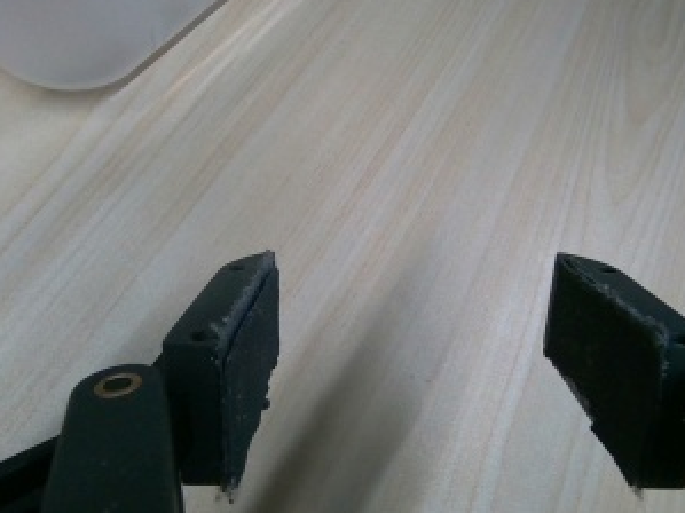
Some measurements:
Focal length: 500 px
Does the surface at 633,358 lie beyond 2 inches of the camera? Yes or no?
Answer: Yes
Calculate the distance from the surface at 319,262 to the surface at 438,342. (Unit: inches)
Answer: 1.6
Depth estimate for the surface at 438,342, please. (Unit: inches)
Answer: 5.6
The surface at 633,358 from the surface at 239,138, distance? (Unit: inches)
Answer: 4.9
